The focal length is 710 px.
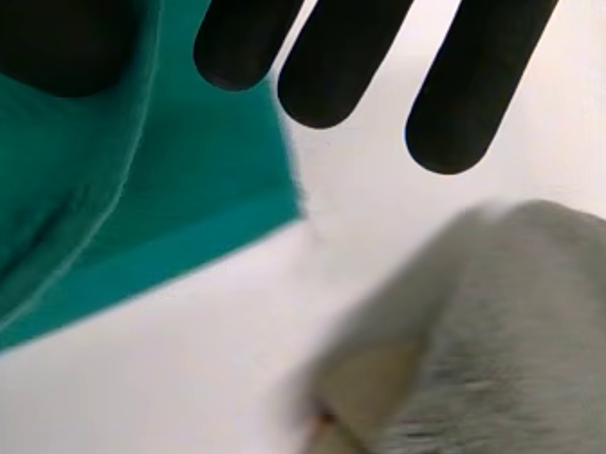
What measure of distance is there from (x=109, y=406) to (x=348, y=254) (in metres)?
0.139

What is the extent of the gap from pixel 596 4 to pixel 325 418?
40.6cm

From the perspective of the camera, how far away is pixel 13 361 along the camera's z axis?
0.787 ft

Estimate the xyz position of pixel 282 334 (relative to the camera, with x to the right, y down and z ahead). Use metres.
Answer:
(-0.010, 0.047, 0.323)

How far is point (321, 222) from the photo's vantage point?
341mm

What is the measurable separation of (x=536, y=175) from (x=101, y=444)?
0.337m

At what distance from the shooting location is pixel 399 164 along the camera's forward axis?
1.255ft

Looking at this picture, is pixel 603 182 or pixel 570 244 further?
pixel 603 182

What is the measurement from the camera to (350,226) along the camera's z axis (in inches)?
13.98

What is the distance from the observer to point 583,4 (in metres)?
0.543

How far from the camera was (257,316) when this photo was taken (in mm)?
313

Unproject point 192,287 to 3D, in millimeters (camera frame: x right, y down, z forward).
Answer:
(-45, 24, 289)

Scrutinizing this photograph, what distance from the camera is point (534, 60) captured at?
1.601 ft

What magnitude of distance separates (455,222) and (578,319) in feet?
0.387

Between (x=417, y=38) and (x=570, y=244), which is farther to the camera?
(x=417, y=38)

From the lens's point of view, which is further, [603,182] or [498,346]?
[603,182]

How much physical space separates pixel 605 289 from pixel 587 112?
26.0 cm

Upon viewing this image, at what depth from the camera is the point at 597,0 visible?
0.562 metres

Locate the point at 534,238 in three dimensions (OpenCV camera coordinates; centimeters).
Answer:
(10.5, 0.4, 33.9)

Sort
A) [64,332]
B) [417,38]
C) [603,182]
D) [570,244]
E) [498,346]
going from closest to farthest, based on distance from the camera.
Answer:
[64,332] < [498,346] < [570,244] < [417,38] < [603,182]

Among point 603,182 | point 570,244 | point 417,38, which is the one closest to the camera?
point 570,244

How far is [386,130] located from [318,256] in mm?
83

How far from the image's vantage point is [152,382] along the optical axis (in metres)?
0.277
